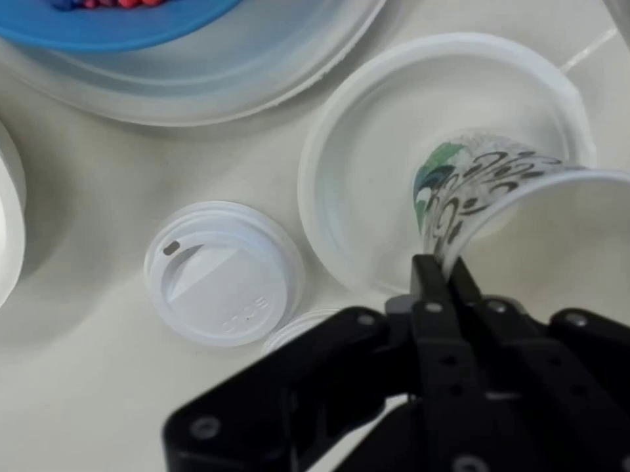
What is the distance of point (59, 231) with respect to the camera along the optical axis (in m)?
0.279

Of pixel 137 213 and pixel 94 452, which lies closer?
pixel 137 213

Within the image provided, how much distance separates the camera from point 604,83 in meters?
0.231

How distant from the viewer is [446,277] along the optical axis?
150 millimetres

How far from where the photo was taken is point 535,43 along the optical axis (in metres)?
0.224

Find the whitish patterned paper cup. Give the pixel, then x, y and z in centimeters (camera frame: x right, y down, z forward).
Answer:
(489,186), at (5.9, -1.7, 15.8)

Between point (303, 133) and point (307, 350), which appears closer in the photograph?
point (307, 350)

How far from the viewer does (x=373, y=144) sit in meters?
0.249

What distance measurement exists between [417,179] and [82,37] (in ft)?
0.507

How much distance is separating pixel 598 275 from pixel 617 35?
0.404 feet

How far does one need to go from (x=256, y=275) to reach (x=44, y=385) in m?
0.174

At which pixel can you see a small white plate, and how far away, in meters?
[336, 216], 0.266 meters

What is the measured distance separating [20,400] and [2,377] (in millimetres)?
21

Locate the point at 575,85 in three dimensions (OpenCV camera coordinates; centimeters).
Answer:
(13.0, -7.5, 23.2)

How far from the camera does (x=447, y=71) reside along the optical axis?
0.228m

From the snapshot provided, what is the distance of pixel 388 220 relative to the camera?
268mm

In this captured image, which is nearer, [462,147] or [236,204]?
[462,147]

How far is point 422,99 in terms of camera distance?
0.238 m

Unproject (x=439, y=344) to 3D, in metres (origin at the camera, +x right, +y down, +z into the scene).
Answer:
(0.027, 0.023, 0.101)
